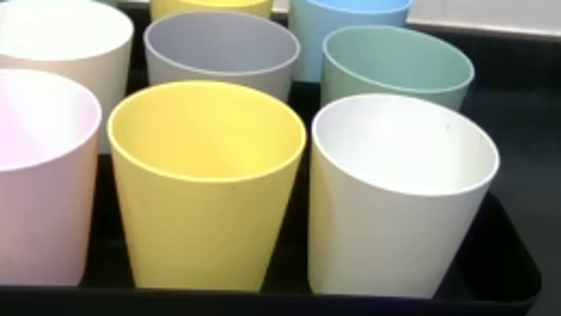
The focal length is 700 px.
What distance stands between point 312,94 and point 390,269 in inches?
6.09

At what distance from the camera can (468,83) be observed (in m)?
0.335

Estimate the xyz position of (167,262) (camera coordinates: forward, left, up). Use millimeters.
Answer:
(263, 42, -40)

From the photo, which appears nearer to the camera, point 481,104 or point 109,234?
point 109,234

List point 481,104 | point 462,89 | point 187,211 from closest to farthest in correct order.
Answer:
point 187,211 → point 462,89 → point 481,104

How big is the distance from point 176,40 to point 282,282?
0.135 m

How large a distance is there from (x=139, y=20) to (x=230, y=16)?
0.120 metres

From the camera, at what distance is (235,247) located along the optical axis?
0.851 ft

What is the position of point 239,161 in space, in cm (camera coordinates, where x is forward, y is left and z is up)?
(29.7, 1.7, -0.1)

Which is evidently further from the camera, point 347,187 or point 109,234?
point 109,234

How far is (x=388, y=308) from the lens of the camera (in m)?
0.270

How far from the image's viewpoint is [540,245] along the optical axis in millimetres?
376

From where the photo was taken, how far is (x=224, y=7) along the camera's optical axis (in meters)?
0.369

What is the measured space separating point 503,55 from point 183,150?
295 millimetres

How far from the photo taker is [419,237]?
0.259 metres

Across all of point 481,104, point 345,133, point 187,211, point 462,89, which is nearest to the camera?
point 187,211

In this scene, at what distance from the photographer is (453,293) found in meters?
0.335

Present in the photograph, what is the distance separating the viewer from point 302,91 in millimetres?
400

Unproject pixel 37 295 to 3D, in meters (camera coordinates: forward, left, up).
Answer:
(0.254, 0.089, -0.050)

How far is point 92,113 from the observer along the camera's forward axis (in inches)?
10.86

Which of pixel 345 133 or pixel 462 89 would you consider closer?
pixel 345 133

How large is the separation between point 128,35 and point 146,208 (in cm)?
11.7

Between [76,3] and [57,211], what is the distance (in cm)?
13.9
